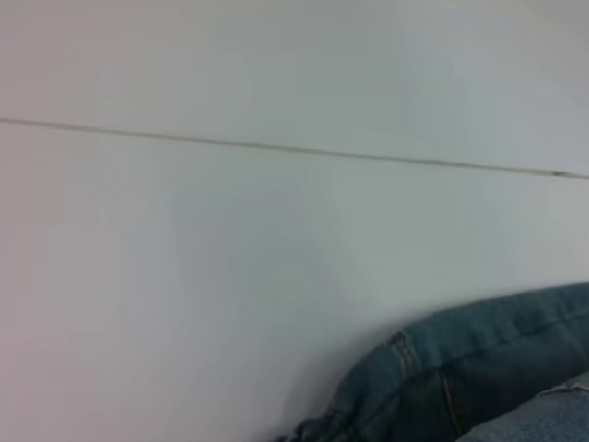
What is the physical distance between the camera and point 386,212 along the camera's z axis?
0.405 metres

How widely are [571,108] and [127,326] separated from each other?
516 millimetres

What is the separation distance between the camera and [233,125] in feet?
1.275

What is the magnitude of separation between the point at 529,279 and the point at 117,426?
11.39 inches

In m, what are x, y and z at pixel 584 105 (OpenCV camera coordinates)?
(0.292, -0.117, 0.647)

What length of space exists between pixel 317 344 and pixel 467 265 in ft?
0.451

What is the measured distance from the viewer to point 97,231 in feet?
0.990

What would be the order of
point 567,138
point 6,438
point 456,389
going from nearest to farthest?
point 6,438, point 456,389, point 567,138

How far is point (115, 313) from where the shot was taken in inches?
10.99

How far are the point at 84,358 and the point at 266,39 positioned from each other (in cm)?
28.3

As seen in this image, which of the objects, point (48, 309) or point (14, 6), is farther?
point (14, 6)

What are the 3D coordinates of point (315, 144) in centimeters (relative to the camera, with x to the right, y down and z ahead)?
(1.4, -5.0, 41.4)

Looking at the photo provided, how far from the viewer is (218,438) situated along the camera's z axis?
26.4 cm

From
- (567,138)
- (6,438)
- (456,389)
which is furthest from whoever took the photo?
(567,138)

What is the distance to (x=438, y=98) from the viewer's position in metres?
0.527

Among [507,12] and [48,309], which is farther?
[507,12]

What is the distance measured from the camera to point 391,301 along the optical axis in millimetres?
356

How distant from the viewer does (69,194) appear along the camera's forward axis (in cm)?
30.7

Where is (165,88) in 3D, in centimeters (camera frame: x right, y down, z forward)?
(-7.7, -7.9, 38.0)

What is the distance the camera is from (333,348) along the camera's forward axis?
0.318 m

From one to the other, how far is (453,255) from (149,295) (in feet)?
0.669

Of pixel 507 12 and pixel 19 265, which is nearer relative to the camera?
pixel 19 265

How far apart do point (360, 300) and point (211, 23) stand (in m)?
0.224
